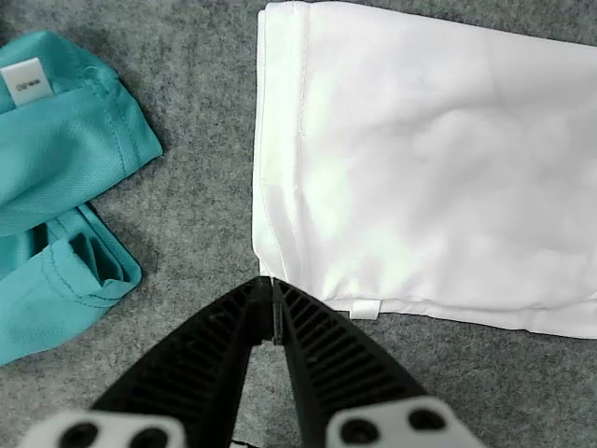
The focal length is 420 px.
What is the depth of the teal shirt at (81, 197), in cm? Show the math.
Actual size: about 13.2 cm
Endpoints: (81, 48), (81, 331)
Apparent size = 331 - 48 = 283 px
Depth = focal length * actual size / apparent size = 420 * 13.2 / 283 = 19.6 cm
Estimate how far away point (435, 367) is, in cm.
23.2
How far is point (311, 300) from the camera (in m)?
0.12
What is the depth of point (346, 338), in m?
0.10
